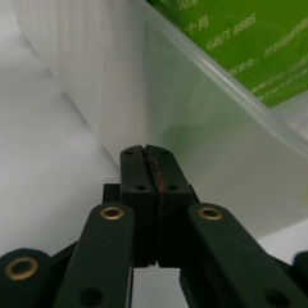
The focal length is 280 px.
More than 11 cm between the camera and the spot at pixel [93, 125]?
Yes
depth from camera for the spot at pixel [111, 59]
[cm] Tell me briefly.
Its depth is about 9.8 cm.
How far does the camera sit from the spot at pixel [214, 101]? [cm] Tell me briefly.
I'd say 7.7 cm.
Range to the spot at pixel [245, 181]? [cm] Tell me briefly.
I'd say 8.7 cm.
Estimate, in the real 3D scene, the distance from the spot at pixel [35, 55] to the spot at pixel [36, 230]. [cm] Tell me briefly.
Approximately 12.9 cm.
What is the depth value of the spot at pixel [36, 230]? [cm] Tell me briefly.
Close to 12.3 cm.
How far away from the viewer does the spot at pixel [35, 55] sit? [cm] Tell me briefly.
Approximately 19.0 cm.
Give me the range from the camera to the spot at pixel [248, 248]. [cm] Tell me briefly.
It's roughly 6.1 cm from the lens.
